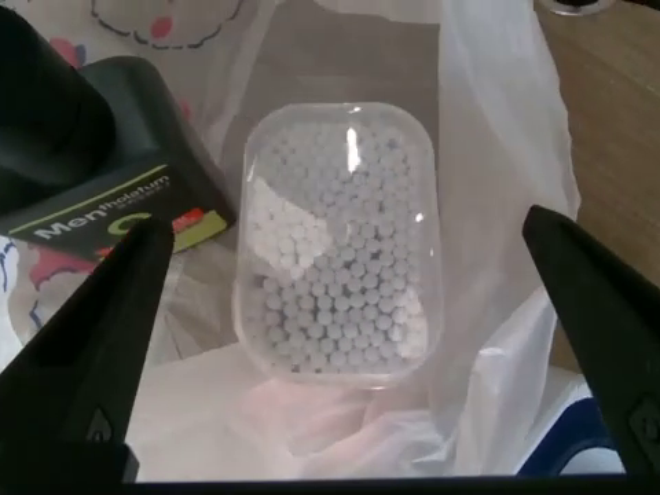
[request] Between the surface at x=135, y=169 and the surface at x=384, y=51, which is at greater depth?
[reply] surface at x=384, y=51
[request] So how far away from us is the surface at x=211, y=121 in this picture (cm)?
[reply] 23.2
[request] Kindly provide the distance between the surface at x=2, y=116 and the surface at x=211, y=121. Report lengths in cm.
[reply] 15.1
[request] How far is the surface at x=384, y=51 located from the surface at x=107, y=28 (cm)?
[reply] 15.0
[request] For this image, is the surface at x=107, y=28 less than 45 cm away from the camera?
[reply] Yes
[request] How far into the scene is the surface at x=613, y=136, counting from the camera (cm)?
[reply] 23.9
